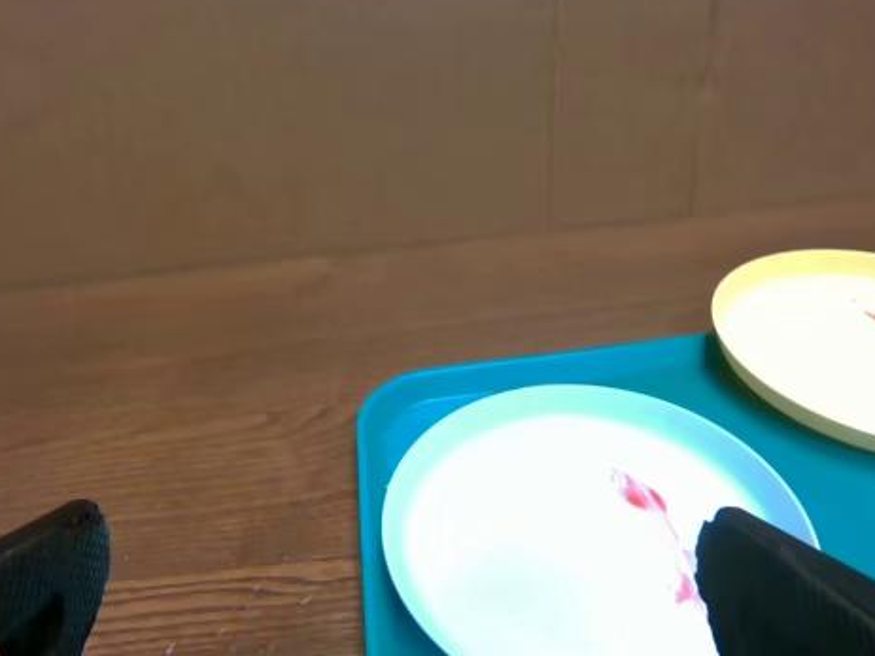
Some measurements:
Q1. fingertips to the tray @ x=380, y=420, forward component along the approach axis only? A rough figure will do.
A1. 24 cm.

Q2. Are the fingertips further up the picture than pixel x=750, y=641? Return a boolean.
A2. True.

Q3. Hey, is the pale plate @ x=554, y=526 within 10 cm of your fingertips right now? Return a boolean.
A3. False

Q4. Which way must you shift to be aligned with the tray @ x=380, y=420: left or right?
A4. Left.

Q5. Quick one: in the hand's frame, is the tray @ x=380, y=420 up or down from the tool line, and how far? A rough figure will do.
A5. 15 cm down.

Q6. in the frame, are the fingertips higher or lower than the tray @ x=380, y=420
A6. Lower.

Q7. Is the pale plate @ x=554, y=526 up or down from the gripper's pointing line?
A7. Down.

